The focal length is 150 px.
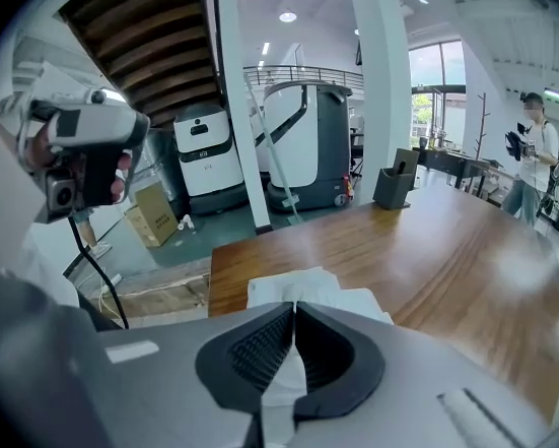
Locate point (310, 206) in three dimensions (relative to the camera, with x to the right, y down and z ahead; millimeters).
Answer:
(258, -143, 1237)

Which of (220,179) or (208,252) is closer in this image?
(208,252)

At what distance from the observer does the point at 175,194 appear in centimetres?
152.0

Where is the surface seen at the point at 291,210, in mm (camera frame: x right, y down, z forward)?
(98, -108, 1238)

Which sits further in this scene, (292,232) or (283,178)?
(283,178)

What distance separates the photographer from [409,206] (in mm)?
352

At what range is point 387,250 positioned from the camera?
23.9 centimetres

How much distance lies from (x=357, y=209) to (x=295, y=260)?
23.8 cm

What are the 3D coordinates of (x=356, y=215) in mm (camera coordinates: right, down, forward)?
(192, -21, 354)

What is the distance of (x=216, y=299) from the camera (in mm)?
218

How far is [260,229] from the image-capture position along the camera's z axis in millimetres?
1081

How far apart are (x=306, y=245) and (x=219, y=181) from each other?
1421 millimetres

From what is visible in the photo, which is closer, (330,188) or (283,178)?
(283,178)

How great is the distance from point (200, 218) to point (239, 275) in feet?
4.867

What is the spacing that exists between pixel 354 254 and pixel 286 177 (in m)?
1.003

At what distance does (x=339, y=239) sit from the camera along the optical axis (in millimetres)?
291

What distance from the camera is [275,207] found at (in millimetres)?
1235

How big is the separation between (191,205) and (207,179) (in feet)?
1.088

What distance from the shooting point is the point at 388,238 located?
0.266 meters

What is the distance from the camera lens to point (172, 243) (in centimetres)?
121.8

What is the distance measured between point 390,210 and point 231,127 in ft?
5.421

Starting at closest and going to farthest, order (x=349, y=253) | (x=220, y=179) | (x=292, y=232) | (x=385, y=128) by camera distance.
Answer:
(x=349, y=253)
(x=292, y=232)
(x=385, y=128)
(x=220, y=179)

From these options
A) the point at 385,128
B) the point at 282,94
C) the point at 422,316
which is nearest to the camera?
the point at 422,316
